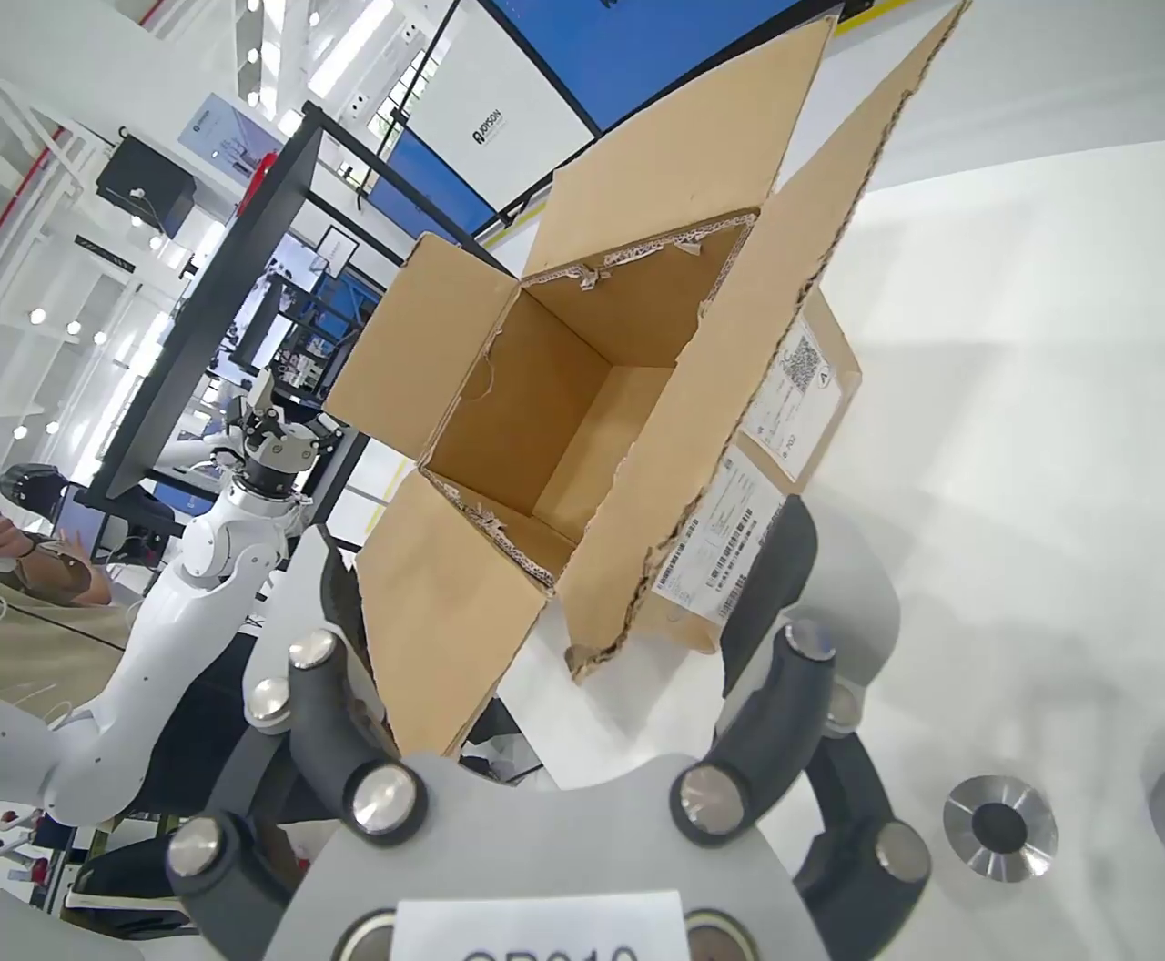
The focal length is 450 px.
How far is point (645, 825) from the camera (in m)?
0.06
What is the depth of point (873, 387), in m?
0.30
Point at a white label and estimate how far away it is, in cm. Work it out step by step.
Pixel: (537, 924)
Opposite edges: (395, 925), (684, 925)
Size in the image = 684 − 395 = 289 px
Real size ≈ 3.5 cm
Depth = focal length × real size ÷ size in the image = 450 × 3.5 ÷ 289 = 5.4 cm
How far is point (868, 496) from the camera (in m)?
0.28
